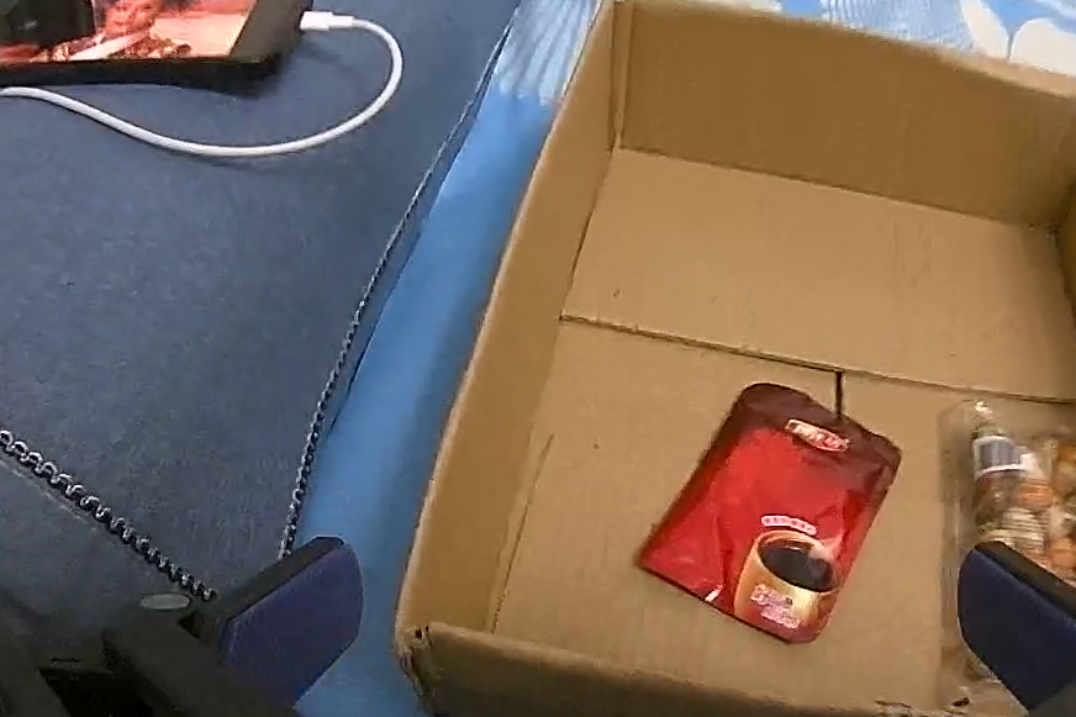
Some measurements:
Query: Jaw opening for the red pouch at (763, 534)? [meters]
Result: 0.075 meters
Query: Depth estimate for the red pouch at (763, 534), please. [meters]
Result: 0.363 meters
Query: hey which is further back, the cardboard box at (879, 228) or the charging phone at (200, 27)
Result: the cardboard box
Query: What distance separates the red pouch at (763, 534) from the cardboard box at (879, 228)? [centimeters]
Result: 21.3 centimeters
